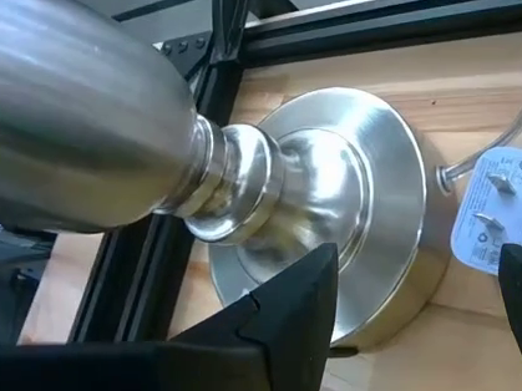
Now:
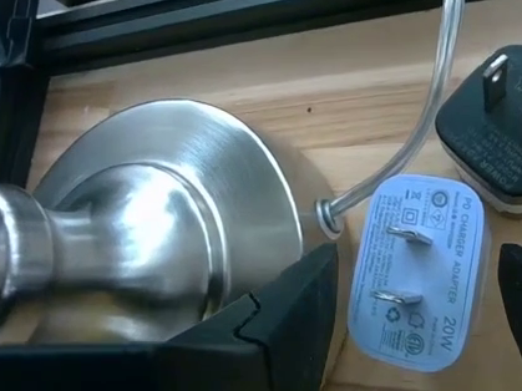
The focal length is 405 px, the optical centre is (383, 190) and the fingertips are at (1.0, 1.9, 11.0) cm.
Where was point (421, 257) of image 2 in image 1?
[507, 201]
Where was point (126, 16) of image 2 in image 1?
[304, 28]
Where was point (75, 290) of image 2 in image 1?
[290, 202]
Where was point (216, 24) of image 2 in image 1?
[369, 35]
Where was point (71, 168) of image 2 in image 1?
[271, 129]
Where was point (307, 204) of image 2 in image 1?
[429, 168]
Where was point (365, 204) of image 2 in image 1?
[471, 170]
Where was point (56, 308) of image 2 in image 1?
[280, 211]
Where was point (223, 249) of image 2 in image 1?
[370, 193]
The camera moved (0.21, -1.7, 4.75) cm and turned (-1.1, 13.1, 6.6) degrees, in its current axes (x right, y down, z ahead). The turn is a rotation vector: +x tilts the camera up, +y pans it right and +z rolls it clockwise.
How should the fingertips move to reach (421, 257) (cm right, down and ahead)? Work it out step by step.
Match in image 1: (507, 201)
Lens distortion: small
With the camera's turn undone = (507, 201) rotated by (1.1, -13.1, -6.6) degrees = (411, 184)
Shift in y = 184 - 257 = -73 px
Pixels from centre = 184 - 190 = -6 px
Depth = (focal length * move down - pixels from centre * move ahead) / shift = (405 * (-1.7) - (-6) * 4.75) / (-73) = (-688.5 - (-28.5)) / (-73) = -660 / (-73) = 9.0 cm
Right of the camera = (x - centre x) * depth / focal length = (421 - 383) * 9.0 / 405 = 0.8 cm
Down from the camera = (y - centre y) * depth / focal length = (257 - 190) * 9.0 / 405 = 1.5 cm
From the fingertips = (right, down, depth) - fingertips = (0.8, 1.5, 9.0) - (1.0, 1.9, 11.0) = (-0.2, -0.4, -2.0) cm
Between the fingers? maybe
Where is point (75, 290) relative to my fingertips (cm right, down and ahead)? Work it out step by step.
Match in image 1: (290, 202)
Lens distortion: small
With the camera's turn undone = (290, 202) rotated by (1.1, -13.1, -6.6) degrees = (187, 212)
Shift in x = 187 - 75 = 112 px
Pixels from centre = 187 - 383 = -196 px
Depth = (focal length * move right - pixels from centre * move ahead) / shift = (405 * 0.21 - (-196) * 4.75) / 112 = (85.05 - (-931)) / 112 = 1016.05 / 112 = 9.1 cm
Right of the camera = (x - centre x) * depth / focal length = (75 - 383) * 9.1 / 405 = -6.9 cm
Down from the camera = (y - centre y) * depth / focal length = (290 - 190) * 9.1 / 405 = 2.2 cm
From the fingertips = (right, down, depth) - fingertips = (-6.9, 2.2, 9.1) - (1.0, 1.9, 11.0) = (-7.9, 0.3, -1.9) cm
Between the fingers? no
